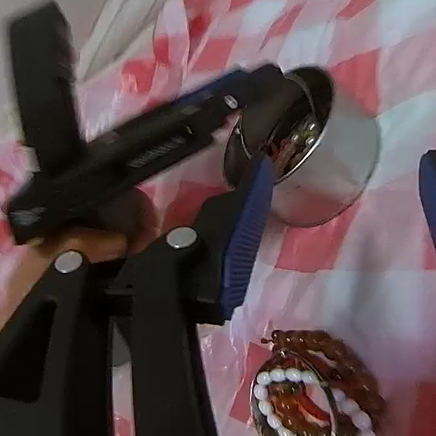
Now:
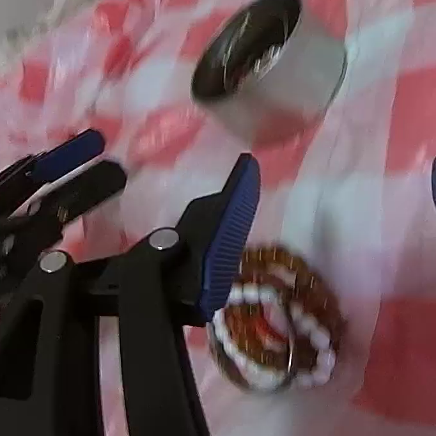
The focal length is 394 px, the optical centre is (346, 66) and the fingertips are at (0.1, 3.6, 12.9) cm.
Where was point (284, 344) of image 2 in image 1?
[326, 421]
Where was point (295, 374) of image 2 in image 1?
out of view
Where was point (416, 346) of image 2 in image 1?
out of view
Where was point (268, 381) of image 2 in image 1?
out of view
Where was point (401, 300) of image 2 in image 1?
out of view
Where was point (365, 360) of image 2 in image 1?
out of view
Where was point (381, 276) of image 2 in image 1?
[418, 360]
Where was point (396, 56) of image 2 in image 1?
[432, 140]
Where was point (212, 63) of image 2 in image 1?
[245, 139]
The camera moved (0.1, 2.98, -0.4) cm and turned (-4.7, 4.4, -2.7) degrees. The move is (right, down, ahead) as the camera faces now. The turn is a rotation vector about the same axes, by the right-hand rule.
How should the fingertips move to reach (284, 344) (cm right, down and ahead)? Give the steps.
In image 1: (326, 421)
Lens distortion: too large to triangulate
Estimated depth ≈ 14.6 cm
Right of the camera ≈ -2.8 cm
Down from the camera ≈ 12.7 cm
Offset = (right, down, depth) − fingertips = (-2.8, 12.7, 14.6) − (0.1, 3.6, 12.9) = (-2.9, 9.1, 1.7) cm
Between the fingers? no
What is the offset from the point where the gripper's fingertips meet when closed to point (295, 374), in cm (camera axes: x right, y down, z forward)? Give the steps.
In image 1: out of view, so can't triangulate
Estimated depth ≈ 13.5 cm
Right of the camera ≈ -2.3 cm
Down from the camera ≈ 13.8 cm
Offset = (right, down, depth) − fingertips = (-2.3, 13.8, 13.5) − (0.1, 3.6, 12.9) = (-2.4, 10.2, 0.6) cm
Between the fingers? no
